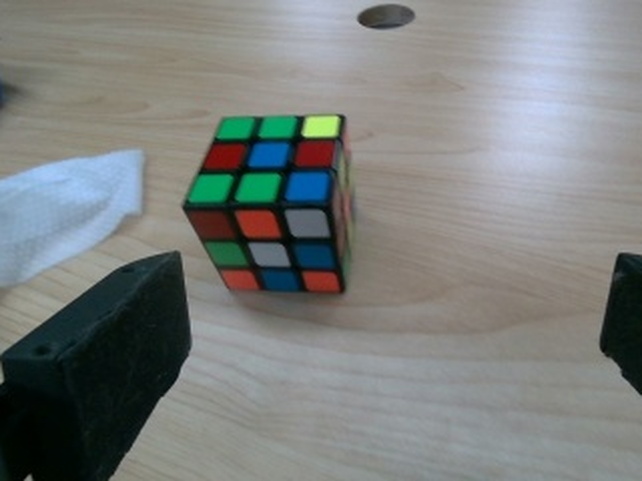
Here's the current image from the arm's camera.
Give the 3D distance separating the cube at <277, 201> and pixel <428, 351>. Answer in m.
~0.085 m
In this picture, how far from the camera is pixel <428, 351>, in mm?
Somewhere near 174 mm.
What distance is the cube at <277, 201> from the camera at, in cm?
It's about 16.0 cm away.
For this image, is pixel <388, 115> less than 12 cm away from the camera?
no
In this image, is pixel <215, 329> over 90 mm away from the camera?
yes
